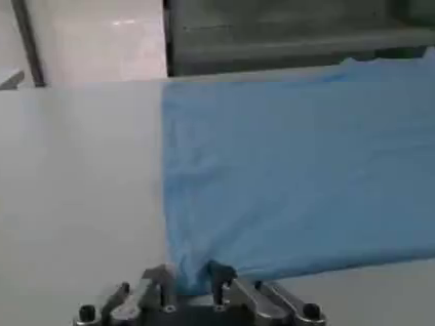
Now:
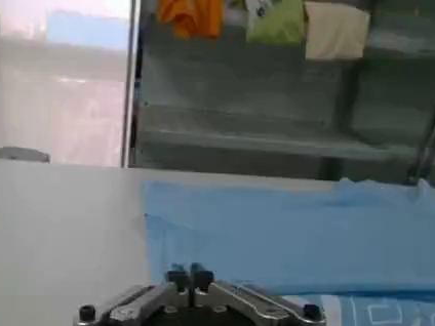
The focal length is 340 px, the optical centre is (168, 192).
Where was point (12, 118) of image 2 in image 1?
[69, 64]
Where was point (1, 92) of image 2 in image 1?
[56, 42]
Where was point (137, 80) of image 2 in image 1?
[166, 4]
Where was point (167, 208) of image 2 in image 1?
[180, 99]
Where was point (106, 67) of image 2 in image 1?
out of view
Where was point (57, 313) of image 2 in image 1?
[100, 155]
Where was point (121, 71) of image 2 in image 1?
out of view
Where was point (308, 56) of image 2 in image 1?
out of view
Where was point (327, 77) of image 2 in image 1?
out of view
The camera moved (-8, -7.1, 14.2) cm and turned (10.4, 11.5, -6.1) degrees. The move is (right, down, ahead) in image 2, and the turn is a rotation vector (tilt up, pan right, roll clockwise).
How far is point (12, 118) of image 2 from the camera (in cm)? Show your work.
Match in image 1: (69, 64)
Lens distortion: small
Without the rotation = (69, 64) rotated by (-10.4, -11.5, 6.1) degrees = (9, 110)
Shift in y = 110 − 118 = -8 px, too small to triangulate
Estimated depth ≈ 155.0 cm
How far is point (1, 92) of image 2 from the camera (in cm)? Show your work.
Match in image 1: (56, 42)
Lens distortion: small
Without the rotation = (56, 42) rotated by (-10.4, -11.5, 6.1) degrees = (-1, 87)
Shift in y = 87 − 92 = -5 px, too small to triangulate
Estimated depth ≈ 150.4 cm
